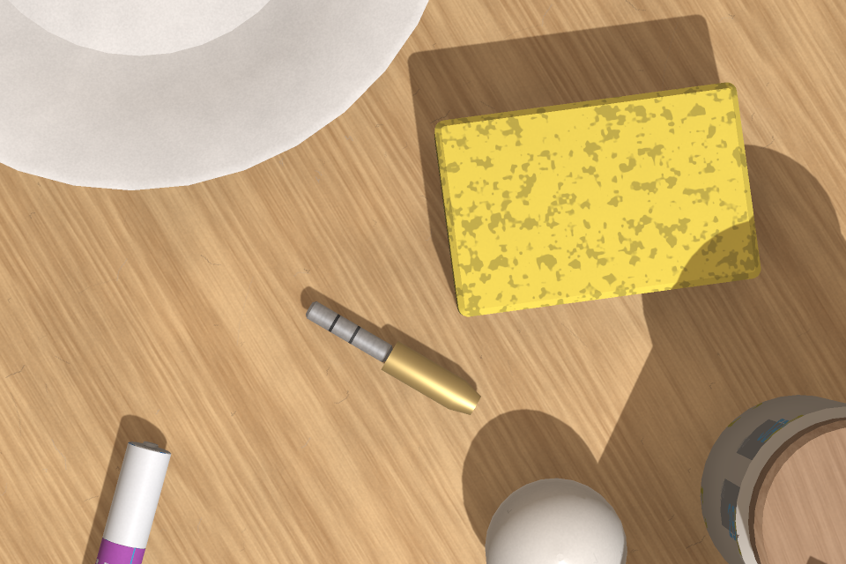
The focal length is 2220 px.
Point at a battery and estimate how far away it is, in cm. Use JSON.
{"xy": [134, 504], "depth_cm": 70.7}
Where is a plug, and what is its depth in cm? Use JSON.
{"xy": [401, 362], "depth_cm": 71.0}
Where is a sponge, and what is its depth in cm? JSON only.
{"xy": [597, 199], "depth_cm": 69.0}
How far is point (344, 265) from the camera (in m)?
0.72
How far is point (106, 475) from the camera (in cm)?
72.1
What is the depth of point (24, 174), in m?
0.72
